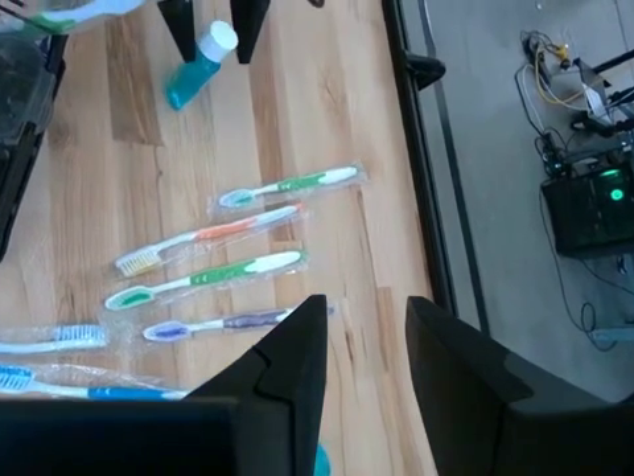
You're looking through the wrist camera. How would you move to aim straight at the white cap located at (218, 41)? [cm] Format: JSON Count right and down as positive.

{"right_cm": -8.8, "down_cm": -8.1}

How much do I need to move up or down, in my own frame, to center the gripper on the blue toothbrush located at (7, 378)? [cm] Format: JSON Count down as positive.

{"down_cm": 11.3}

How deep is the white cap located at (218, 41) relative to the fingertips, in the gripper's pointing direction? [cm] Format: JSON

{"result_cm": 24.2}

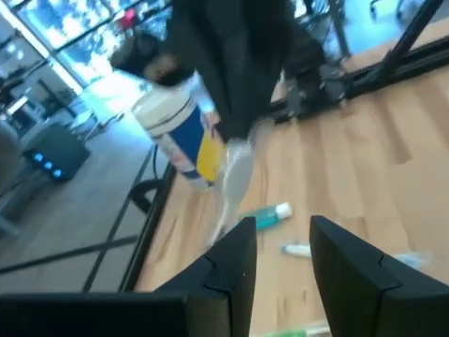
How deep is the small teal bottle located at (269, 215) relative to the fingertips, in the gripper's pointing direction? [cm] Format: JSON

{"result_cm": 33.2}

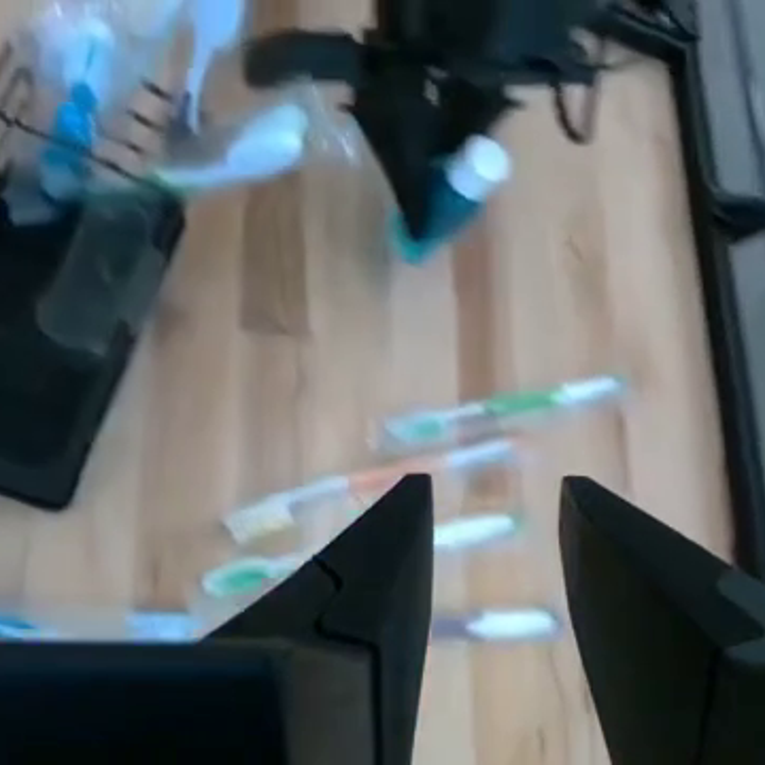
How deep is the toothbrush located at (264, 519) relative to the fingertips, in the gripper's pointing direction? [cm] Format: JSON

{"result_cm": 19.8}

